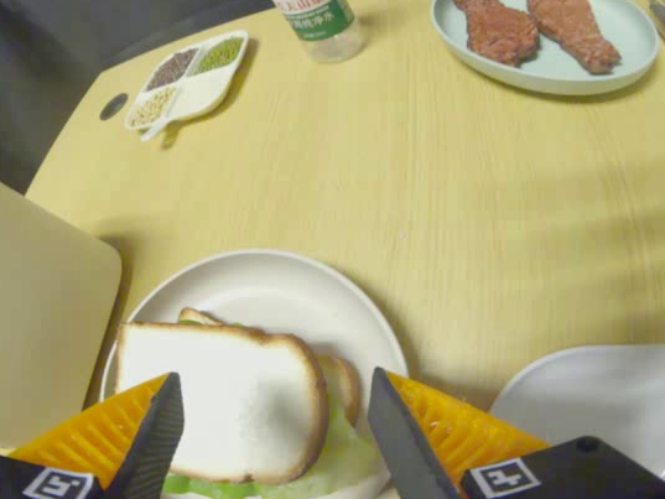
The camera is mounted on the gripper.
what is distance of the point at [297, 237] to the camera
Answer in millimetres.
I'd estimate 272 millimetres.
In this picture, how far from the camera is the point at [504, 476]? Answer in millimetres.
It's roughly 69 millimetres from the lens.
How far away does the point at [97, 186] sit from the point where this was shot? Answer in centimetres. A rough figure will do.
Close to 41 centimetres.
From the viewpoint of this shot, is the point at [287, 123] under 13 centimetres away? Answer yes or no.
no
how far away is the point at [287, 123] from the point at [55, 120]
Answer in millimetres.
Approximately 658 millimetres.
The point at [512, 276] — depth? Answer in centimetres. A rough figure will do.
Roughly 21 centimetres.
